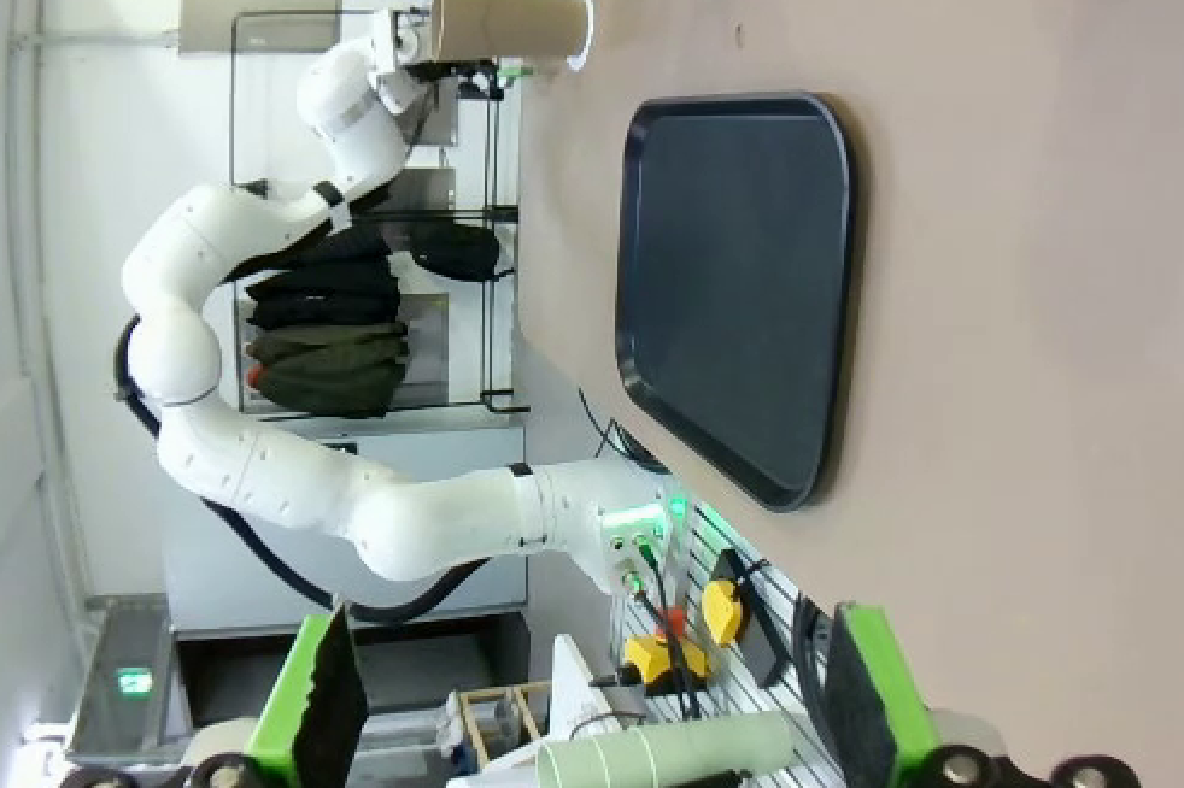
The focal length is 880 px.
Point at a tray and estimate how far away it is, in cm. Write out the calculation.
Position in the image: (741, 181)
Endpoints: (724, 473), (744, 97)
Apparent size = √((744 − 724)² + (473 − 97)²) = 377 px
True size ≈ 26.4 cm
Depth = focal length × true size / apparent size = 880 × 26.4 / 377 = 61.6 cm
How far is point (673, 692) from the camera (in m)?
1.003
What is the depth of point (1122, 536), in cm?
30.3
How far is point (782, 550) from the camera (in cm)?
56.3
